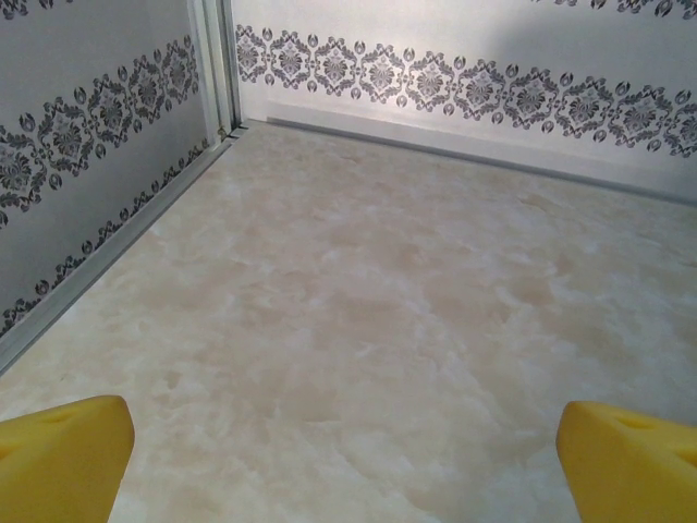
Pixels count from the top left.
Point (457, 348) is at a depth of 0.32 m.
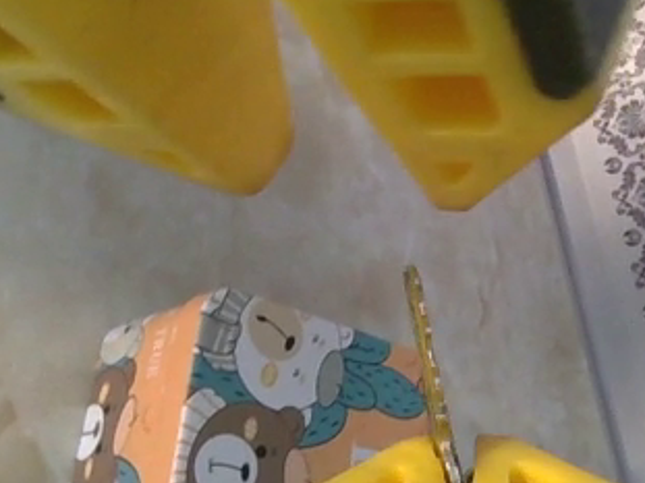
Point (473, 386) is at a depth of 0.52 m.
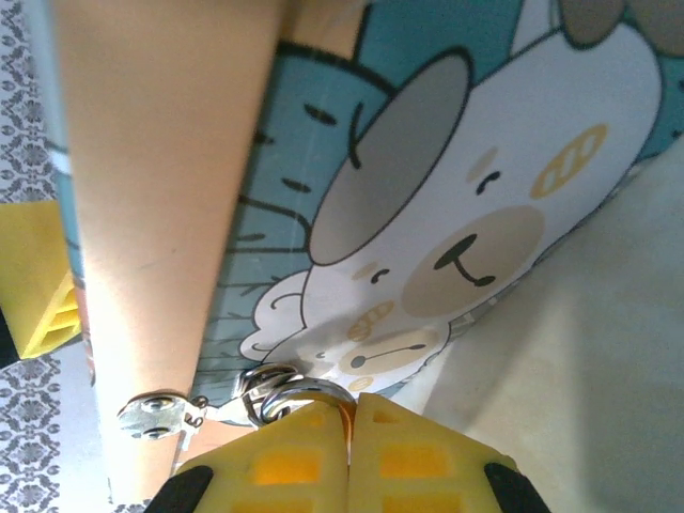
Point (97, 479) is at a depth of 0.62 m.
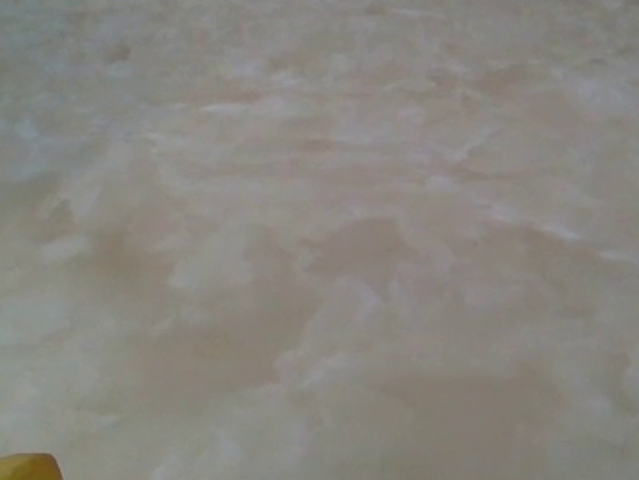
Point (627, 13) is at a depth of 0.35 m.
